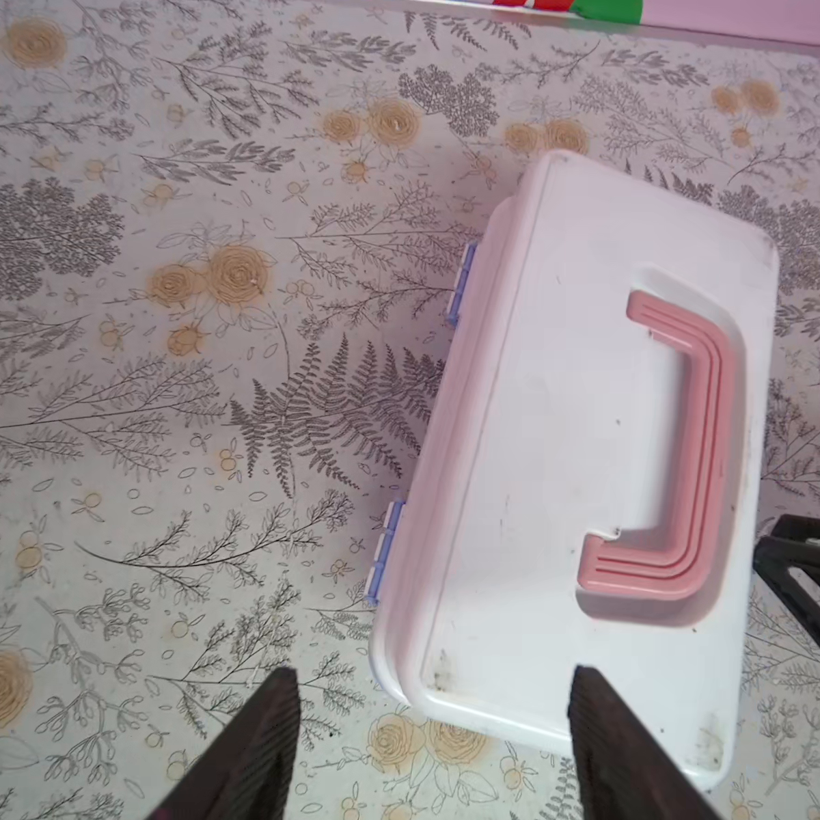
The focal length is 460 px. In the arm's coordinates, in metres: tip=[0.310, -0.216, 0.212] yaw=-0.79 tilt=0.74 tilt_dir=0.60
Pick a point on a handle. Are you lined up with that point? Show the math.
Handle: pixel (712, 426)
Where the gripper would land if lowered straight down: (397, 634)
Error right in the picture ≈ 0.140 m
Error up in the picture ≈ 0.079 m
Picture right, in the arm's axes = (cos(yaw), sin(yaw)) = (cos(-0.79), sin(-0.79)) = (0.704, -0.710)
Picture up, in the arm's axes = (-sin(yaw), cos(yaw)) = (0.710, 0.704)
Move = error right * picture right + error up * picture up = 0.140 * (0.704, -0.710) + 0.079 * (0.710, 0.704) = (0.155, -0.044) m
Goal = tip + move = (0.310, -0.216) + (0.155, -0.044) = (0.465, -0.260) m
Length of the move = sqrt(0.155^2 + (-0.044)^2) = 0.161 m
Lined up (within 0.02 m)? 0.161 >= 0.02, so no
